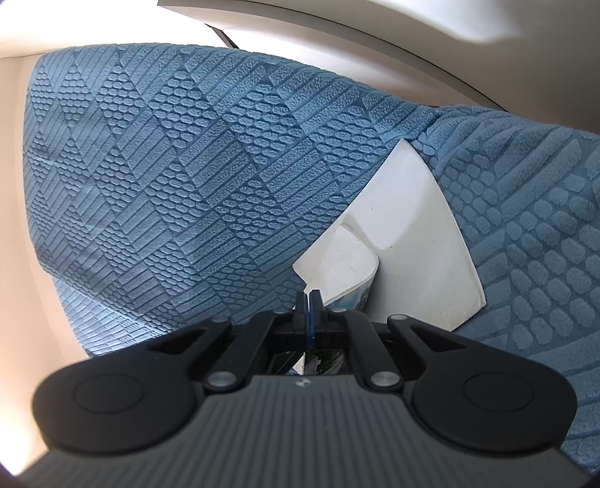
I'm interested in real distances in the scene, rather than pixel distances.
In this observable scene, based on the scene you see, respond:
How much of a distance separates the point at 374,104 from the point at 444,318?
173 millimetres

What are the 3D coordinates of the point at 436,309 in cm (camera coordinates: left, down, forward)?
(-7.9, 4.6, 15.2)

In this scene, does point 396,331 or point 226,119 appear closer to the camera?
point 396,331

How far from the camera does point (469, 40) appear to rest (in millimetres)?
178

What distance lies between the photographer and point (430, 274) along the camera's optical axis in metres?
0.166

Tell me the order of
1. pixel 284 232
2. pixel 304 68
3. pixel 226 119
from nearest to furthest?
pixel 304 68 → pixel 226 119 → pixel 284 232

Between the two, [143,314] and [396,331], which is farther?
[143,314]

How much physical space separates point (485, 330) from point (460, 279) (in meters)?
0.036

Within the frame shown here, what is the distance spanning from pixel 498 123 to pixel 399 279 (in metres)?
0.132

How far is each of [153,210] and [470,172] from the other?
291mm

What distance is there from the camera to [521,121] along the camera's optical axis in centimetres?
11.5

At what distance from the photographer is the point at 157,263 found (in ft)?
0.964

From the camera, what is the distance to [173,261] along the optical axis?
0.292 metres

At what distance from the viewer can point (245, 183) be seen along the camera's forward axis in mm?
257

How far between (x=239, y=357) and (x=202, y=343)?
0.015 metres

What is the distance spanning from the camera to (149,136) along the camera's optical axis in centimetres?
23.0

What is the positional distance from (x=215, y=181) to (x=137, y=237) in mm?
124

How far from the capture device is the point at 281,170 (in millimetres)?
254

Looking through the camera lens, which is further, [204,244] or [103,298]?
[103,298]

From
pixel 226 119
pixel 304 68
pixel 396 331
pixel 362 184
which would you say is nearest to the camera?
pixel 396 331

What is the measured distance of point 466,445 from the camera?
0.108ft

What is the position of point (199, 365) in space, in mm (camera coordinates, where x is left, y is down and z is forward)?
(28, 35, 64)

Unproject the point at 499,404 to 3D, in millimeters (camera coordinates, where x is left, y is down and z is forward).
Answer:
(-41, 36, 40)
